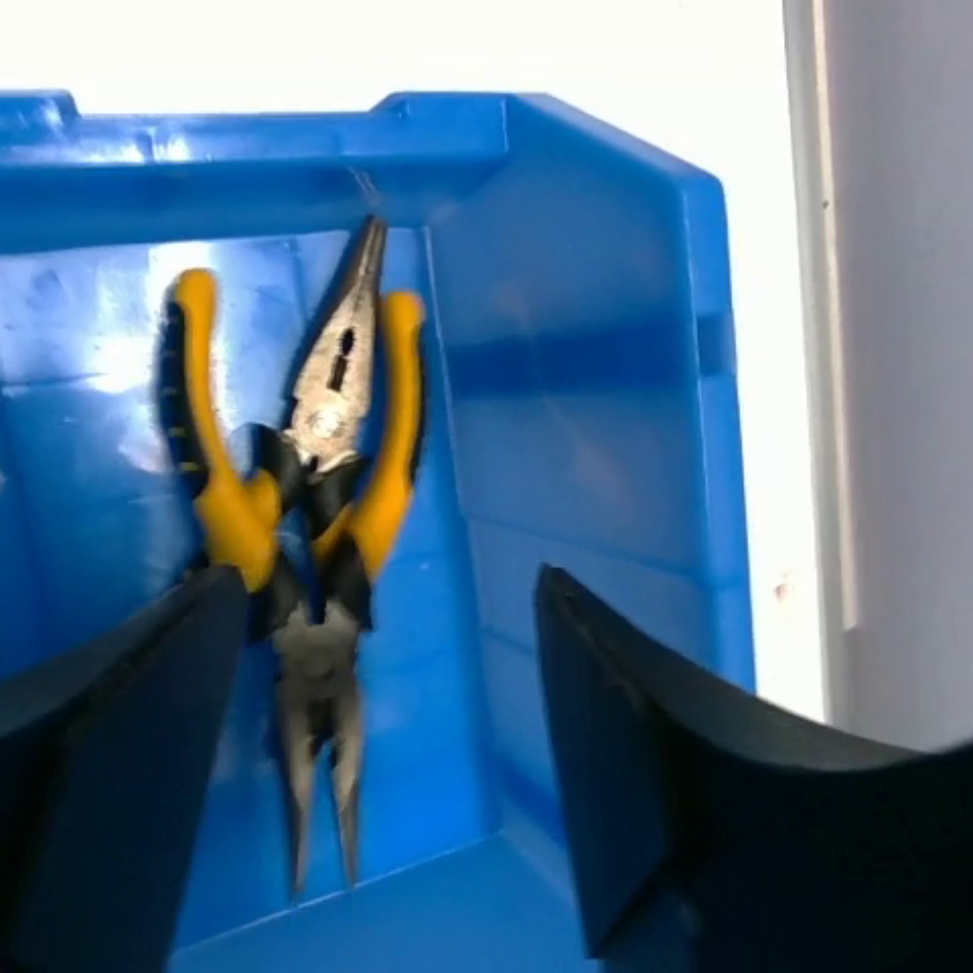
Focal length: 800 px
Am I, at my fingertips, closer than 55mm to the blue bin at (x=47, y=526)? no
